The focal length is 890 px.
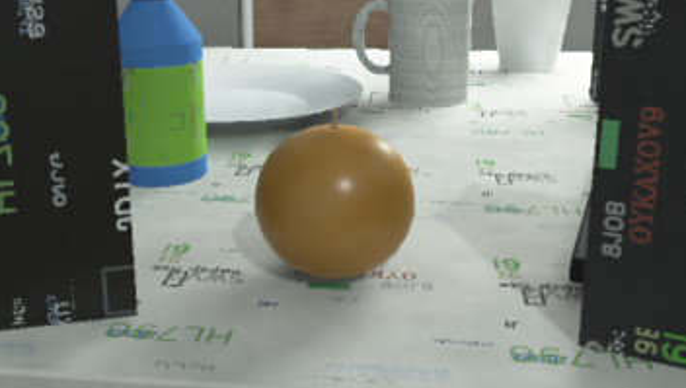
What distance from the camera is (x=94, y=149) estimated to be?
394 millimetres

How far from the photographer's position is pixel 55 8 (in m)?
0.370

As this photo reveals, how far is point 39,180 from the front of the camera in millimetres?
392

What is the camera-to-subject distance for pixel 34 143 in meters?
0.386

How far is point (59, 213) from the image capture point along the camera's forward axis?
399mm

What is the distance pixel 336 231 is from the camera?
429 millimetres

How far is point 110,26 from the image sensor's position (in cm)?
37.8

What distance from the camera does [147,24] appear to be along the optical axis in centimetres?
57.5
